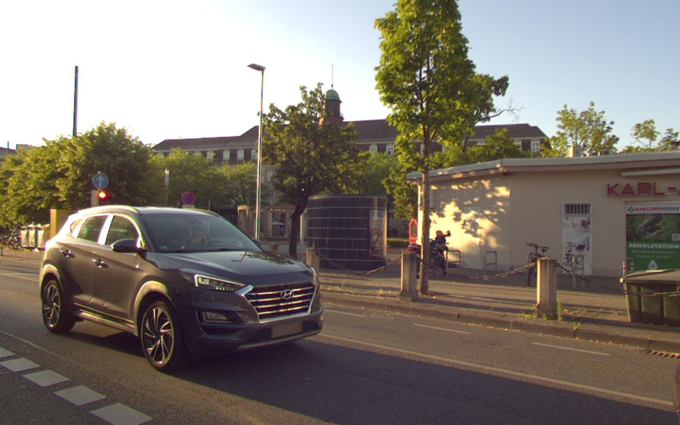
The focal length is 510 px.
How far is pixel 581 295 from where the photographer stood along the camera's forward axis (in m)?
12.0

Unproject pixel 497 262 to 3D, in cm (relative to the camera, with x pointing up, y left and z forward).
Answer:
(-179, -584, 1890)

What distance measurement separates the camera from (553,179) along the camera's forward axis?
710 inches

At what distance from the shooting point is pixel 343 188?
2479cm

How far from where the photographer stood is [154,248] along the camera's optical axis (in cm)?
532

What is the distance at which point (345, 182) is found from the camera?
909 inches

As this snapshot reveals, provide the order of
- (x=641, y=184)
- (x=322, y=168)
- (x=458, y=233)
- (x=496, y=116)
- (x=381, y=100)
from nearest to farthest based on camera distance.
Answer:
(x=381, y=100) → (x=641, y=184) → (x=458, y=233) → (x=322, y=168) → (x=496, y=116)

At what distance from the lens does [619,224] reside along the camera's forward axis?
17048 mm

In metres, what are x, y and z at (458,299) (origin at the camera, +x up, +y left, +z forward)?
(-1.80, -2.51, 10.80)

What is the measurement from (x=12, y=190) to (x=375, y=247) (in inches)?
1152

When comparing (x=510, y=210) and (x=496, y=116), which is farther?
(x=496, y=116)

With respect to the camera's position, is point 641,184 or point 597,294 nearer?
point 597,294

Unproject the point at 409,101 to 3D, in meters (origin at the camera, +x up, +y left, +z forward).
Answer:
(2.40, -1.54, 11.23)

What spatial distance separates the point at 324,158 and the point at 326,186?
1206mm

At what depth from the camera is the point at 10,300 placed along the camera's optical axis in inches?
368

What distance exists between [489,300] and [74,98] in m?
28.3

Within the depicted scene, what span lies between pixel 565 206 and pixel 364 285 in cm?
856

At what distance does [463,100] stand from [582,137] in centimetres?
2394

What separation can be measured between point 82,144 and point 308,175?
16.9 metres

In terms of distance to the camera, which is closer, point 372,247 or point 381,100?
point 381,100

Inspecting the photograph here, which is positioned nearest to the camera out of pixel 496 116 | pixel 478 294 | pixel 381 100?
pixel 381 100

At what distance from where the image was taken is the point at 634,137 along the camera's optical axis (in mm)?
38944

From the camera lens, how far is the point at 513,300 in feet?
36.1
